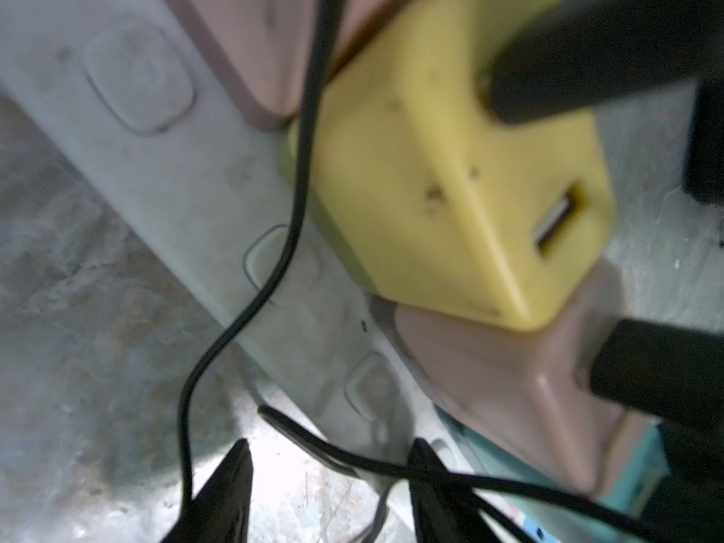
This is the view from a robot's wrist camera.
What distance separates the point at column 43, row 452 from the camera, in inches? 2.8
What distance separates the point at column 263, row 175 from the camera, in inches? 2.6
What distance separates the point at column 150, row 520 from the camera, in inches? 3.4
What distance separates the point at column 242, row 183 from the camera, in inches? 2.5
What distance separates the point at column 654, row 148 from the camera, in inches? 8.9
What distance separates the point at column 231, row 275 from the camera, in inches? 2.5
